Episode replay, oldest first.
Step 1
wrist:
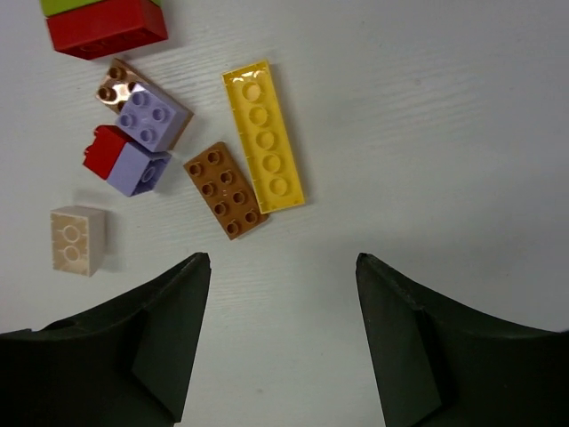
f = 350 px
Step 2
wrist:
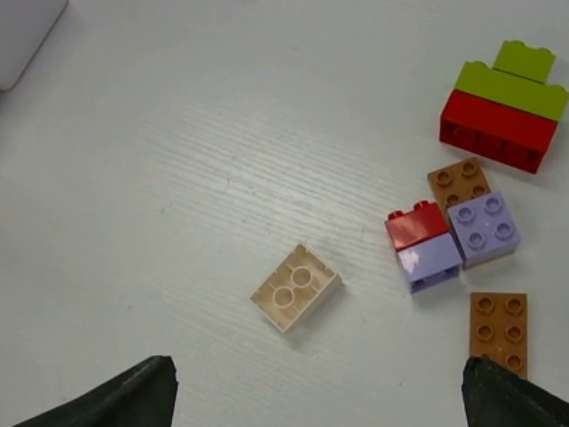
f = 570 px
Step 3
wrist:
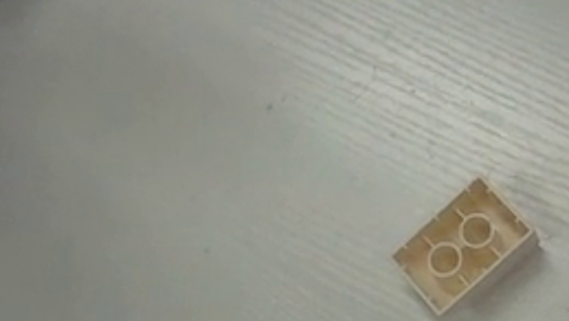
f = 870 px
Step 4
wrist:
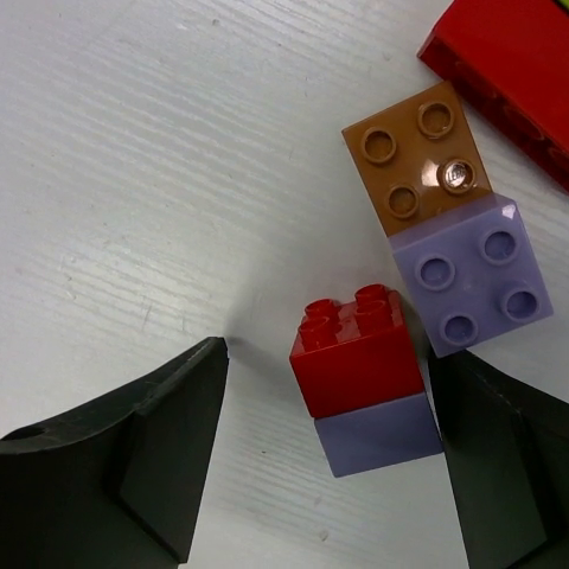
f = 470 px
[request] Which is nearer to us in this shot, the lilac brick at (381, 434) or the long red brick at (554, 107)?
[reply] The long red brick
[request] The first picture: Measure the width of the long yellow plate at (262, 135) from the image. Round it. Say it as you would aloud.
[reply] Three centimetres
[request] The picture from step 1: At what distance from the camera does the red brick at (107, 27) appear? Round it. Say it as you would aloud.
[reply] Twenty-one centimetres
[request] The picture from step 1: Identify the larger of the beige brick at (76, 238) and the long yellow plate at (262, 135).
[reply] The long yellow plate
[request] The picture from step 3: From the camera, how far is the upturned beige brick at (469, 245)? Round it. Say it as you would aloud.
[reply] Thirty-two centimetres
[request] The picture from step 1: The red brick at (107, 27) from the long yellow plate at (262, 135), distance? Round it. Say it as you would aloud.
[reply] Eleven centimetres
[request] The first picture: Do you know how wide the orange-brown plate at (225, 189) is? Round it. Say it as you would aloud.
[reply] Three centimetres
